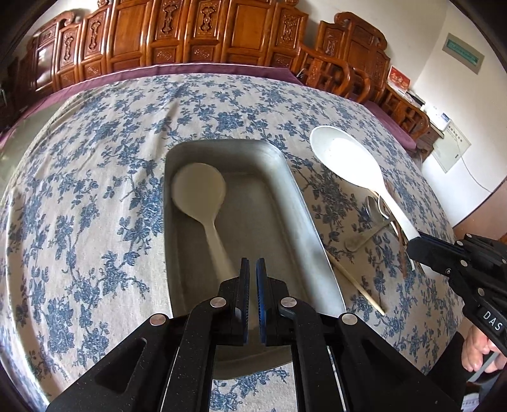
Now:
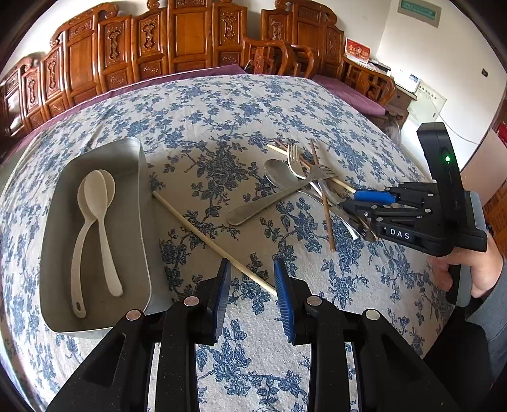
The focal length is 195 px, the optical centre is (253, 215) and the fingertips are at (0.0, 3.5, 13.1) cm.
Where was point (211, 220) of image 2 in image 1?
[334, 244]
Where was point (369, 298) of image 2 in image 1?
[417, 313]
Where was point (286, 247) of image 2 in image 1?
[379, 272]
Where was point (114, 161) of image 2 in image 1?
[229, 158]
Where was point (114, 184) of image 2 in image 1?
[225, 184]
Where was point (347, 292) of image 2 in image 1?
[407, 308]
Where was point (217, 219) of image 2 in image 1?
[338, 244]
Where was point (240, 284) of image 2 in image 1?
[356, 299]
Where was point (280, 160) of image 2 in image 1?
[373, 198]
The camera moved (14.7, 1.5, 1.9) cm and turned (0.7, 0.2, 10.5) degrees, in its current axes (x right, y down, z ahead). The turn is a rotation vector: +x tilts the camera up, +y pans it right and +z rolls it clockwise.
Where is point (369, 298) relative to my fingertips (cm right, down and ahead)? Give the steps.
Match in image 1: (417, 313)
Lens distortion: too large to triangulate
Estimated depth ≈ 16.8 cm
Right of the camera ≈ 12.4 cm
Down from the camera ≈ 8.8 cm
Offset = (right, down, depth) − fingertips = (12.4, 8.8, 16.8) − (0.0, 3.5, 13.1) = (12.4, 5.3, 3.7) cm
Between the fingers? no
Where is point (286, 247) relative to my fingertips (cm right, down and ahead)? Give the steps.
Match in image 1: (379, 272)
Lens distortion: too large to triangulate
Estimated depth ≈ 19.4 cm
Right of the camera = (x − centre x) × depth / focal length = (286 − 253) × 19.4 / 195 = 3.3 cm
Down from the camera = (y − centre y) × depth / focal length = (247 − 215) × 19.4 / 195 = 3.2 cm
Offset = (right, down, depth) − fingertips = (3.3, 3.2, 19.4) − (0.0, 3.5, 13.1) = (3.3, -0.3, 6.3) cm
Between the fingers? no
